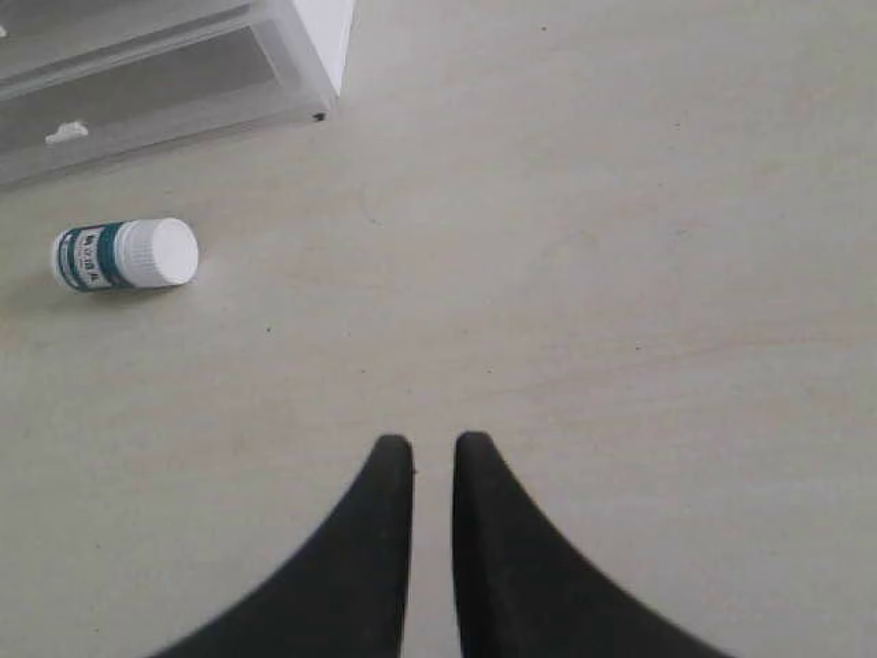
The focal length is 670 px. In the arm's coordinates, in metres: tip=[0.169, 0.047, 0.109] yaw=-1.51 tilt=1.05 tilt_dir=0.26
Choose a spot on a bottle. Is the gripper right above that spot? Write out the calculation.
Bottle: pixel (124, 255)
Spot straight below the gripper: (552, 636)
Gap right in the picture ≈ -0.200 m
Gap up in the picture ≈ 0.186 m
Picture right, in the arm's axes = (cos(yaw), sin(yaw)) = (cos(-1.51), sin(-1.51)) = (0.061, -0.998)
Picture up, in the arm's axes = (-sin(yaw), cos(yaw)) = (0.998, 0.061)
Move = gap right × picture right + gap up × picture up = -0.200 × (0.061, -0.998) + 0.186 × (0.998, 0.061) = (0.173, 0.211) m
New position = tip + move = (0.169, 0.047) + (0.173, 0.211) = (0.342, 0.258) m
Distance to move = √(0.173² + 0.211²) = 0.273 m
Lined up (within 0.02 m)? 0.273 ≥ 0.02, so no
